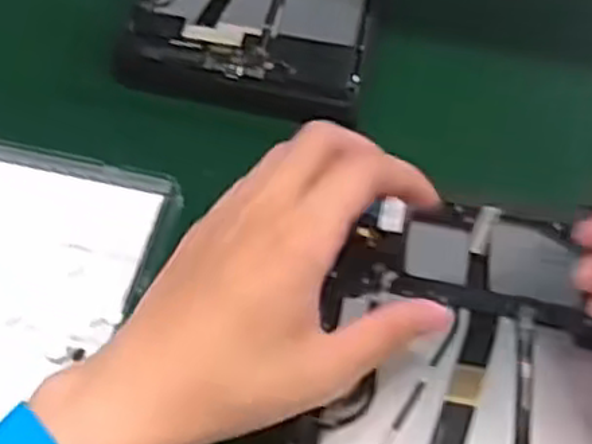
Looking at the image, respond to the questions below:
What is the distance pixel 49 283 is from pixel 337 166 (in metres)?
0.18

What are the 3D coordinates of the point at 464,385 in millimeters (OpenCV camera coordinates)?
(69, 67, 368)

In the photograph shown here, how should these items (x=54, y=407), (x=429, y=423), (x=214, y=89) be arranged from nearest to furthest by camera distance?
(x=54, y=407), (x=429, y=423), (x=214, y=89)

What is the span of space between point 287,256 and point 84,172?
201 mm

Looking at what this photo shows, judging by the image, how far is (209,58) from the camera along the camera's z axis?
527mm

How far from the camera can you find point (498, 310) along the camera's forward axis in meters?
0.39

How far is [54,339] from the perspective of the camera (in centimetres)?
41.3

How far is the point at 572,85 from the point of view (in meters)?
0.83

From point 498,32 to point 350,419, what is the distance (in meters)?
0.58

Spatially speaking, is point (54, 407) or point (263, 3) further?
point (263, 3)

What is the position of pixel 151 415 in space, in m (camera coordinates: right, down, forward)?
(-0.049, 0.065, 0.293)

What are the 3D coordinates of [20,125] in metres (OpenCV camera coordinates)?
(-0.216, -0.075, 0.658)

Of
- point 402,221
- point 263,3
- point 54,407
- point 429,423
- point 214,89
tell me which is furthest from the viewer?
point 263,3

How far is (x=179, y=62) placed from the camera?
1.699 feet

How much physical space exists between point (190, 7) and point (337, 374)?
323 mm

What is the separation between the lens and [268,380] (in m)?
0.30

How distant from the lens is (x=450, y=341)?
37.9 centimetres

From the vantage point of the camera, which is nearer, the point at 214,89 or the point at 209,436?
the point at 209,436

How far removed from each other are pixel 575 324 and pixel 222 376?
0.17 meters

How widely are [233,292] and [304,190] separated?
50 mm

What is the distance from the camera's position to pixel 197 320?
30.4 cm

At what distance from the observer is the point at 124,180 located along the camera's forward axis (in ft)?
1.55

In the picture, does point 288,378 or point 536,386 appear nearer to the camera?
point 288,378
